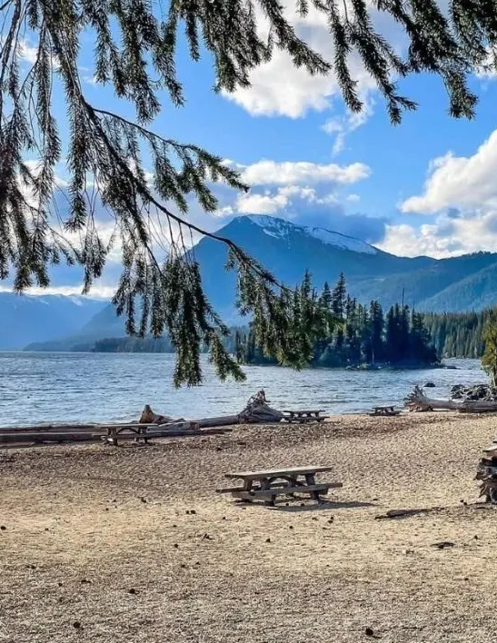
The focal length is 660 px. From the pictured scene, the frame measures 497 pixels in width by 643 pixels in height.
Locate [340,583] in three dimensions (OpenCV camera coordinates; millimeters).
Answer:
(885, 2520, 6368)

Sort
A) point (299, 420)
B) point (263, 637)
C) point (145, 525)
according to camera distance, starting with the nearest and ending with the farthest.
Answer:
point (263, 637) → point (145, 525) → point (299, 420)

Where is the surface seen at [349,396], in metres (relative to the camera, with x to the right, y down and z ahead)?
(8.51, 6.31, 55.25)

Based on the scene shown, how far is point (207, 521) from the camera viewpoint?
1005 centimetres

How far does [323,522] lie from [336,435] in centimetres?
1584

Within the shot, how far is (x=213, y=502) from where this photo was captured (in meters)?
12.5

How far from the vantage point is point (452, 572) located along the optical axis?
265 inches

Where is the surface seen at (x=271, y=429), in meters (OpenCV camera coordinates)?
(0.97, 4.52, 27.74)

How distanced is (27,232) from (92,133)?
67 centimetres

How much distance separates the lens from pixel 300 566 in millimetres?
7105

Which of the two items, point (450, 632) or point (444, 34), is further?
point (450, 632)

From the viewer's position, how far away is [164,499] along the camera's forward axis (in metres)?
13.3

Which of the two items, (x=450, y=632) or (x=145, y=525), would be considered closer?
(x=450, y=632)

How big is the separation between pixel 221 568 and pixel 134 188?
466cm

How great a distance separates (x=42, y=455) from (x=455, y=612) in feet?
56.5

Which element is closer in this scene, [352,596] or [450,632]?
[450,632]

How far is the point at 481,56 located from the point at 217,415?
36.0m

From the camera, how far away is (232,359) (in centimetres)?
380

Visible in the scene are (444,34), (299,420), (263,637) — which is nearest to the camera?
(444,34)

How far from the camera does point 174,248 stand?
3895 millimetres

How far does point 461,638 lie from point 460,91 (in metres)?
3.93

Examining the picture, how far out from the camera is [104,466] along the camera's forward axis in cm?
1862

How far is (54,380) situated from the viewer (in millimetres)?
80249
